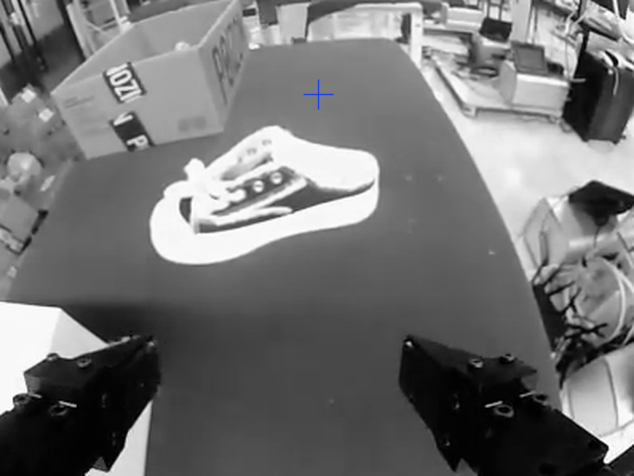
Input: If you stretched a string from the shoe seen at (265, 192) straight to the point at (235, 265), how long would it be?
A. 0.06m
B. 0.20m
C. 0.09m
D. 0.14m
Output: C
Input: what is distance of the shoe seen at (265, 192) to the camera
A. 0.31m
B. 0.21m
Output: A
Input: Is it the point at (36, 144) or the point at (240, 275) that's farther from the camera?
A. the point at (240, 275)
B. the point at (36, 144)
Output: B
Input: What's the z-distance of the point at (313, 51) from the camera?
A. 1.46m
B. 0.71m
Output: B
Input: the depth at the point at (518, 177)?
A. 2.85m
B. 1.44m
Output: B
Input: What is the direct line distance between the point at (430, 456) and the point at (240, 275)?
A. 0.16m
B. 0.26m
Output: B
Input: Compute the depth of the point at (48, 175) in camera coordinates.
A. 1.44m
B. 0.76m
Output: A
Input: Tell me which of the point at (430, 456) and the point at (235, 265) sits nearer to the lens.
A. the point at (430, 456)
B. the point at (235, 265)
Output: A
